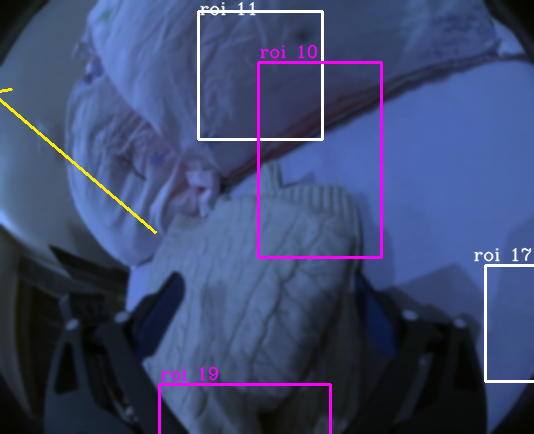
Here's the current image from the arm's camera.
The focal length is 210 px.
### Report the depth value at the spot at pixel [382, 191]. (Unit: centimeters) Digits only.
11.1

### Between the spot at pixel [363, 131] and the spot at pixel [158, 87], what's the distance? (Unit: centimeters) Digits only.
20.0

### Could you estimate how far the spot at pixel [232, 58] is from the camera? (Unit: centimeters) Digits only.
12.7

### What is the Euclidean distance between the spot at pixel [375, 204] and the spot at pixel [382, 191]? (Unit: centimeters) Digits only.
1.0

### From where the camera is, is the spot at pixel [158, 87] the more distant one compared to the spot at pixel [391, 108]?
yes

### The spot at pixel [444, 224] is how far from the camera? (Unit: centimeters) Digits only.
7.8

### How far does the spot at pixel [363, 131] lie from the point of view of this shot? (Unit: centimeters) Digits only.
13.4

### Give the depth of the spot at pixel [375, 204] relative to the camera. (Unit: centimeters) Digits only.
11.2

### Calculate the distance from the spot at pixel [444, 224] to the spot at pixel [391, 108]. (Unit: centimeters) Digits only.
10.0

